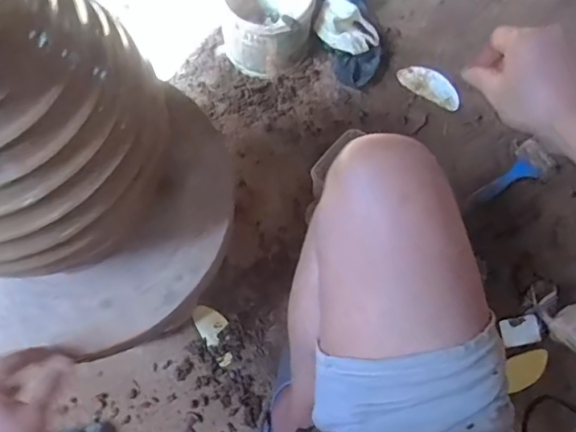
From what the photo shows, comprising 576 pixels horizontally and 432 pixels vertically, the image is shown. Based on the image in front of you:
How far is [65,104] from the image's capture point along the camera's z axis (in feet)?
1.279

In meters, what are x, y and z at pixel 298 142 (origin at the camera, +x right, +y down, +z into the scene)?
(0.021, -0.139, 0.967)

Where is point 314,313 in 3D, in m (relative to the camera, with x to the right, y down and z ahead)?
(0.028, 0.106, 0.525)

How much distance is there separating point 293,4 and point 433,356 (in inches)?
31.73

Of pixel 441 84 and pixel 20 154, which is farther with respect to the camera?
pixel 441 84

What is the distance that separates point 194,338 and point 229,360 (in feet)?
0.231

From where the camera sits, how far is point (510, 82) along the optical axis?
1.621ft

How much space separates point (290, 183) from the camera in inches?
37.33

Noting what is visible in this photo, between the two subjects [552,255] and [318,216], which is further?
[552,255]

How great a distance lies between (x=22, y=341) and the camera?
0.552 metres

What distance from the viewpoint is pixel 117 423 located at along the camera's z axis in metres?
0.753

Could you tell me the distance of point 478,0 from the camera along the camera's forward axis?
44.50 inches

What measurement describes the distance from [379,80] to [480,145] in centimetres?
23.4

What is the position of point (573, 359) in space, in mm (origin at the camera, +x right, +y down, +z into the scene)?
(457, 230, 771)

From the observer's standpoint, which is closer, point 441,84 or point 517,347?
point 517,347

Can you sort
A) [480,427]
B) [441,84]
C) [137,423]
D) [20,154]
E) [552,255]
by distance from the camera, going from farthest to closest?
[441,84]
[552,255]
[137,423]
[480,427]
[20,154]

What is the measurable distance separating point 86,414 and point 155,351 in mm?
143

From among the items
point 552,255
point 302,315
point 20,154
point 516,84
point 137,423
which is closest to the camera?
point 20,154

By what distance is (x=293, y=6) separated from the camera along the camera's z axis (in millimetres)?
1019

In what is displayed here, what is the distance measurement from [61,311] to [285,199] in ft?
1.576

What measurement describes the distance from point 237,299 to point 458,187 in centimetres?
47.7

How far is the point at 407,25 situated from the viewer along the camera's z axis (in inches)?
42.31

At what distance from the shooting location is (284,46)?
0.954 meters
